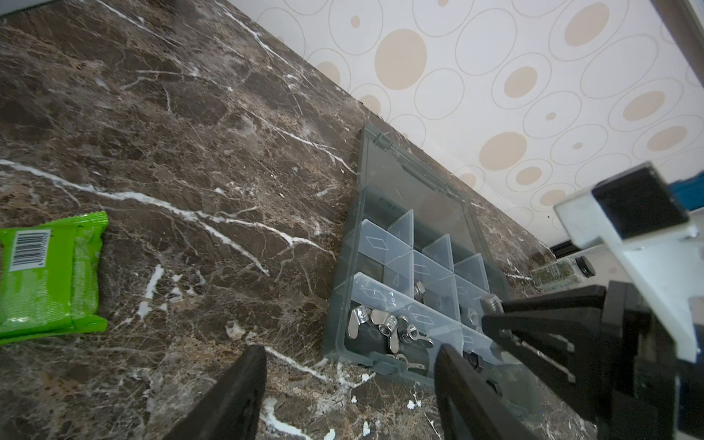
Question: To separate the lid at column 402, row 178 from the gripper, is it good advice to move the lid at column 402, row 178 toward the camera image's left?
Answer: no

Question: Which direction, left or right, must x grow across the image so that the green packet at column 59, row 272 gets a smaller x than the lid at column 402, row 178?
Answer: right

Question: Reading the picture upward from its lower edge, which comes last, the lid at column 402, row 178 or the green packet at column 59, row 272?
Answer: the lid

